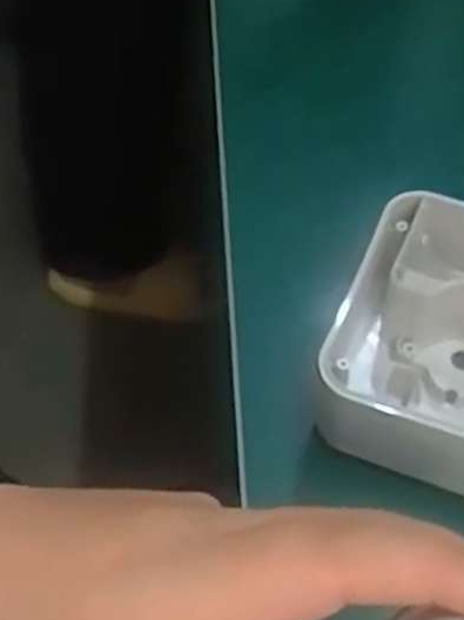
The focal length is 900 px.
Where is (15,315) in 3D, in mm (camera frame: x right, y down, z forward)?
(-311, 6, 1316)

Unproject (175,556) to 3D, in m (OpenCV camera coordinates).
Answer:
(-0.013, 0.056, 0.207)

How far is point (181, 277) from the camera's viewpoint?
1.162 meters

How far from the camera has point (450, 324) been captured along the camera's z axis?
34.4 cm

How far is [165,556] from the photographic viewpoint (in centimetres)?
20.7

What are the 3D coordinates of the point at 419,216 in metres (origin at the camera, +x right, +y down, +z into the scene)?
(0.072, -0.036, 0.342)

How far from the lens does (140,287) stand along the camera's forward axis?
118.3cm

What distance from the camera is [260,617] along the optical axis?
0.651 ft

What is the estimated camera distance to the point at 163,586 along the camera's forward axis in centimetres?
20.4

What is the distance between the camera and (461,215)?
340 millimetres

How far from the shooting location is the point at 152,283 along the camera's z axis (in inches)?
46.32

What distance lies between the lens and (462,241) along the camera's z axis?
34.6 cm
